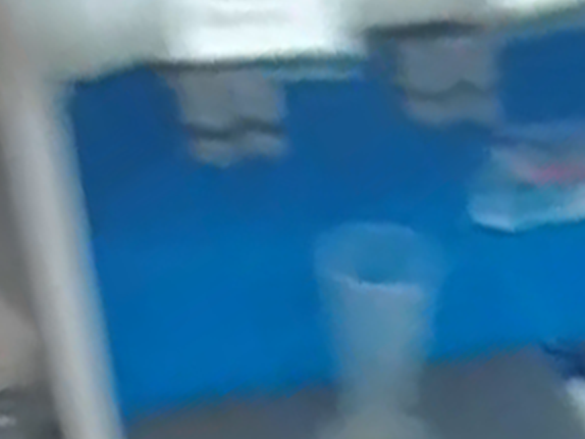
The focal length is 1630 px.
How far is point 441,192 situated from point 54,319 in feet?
0.68

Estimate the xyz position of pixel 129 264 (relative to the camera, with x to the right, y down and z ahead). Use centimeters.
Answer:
(-8.0, 2.2, 80.2)

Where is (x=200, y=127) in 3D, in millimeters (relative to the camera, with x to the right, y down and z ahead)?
(-42, -42, 749)

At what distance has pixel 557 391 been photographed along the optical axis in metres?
0.89

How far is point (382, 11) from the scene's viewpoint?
65.0 cm

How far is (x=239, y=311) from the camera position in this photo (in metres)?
0.84

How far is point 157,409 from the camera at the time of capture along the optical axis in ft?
2.84

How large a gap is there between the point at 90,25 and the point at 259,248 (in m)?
0.21

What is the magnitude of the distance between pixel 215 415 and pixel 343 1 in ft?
0.98

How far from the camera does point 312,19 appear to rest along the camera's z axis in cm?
65.0

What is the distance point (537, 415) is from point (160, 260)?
228 mm

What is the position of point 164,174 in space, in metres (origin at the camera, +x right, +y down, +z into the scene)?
(-0.060, -0.021, 0.768)

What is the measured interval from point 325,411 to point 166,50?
293mm

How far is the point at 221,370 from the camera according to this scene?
0.86 meters

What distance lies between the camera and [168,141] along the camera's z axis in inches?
29.68

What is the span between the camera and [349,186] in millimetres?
812

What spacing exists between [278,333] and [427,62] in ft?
0.56

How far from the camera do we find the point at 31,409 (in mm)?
910
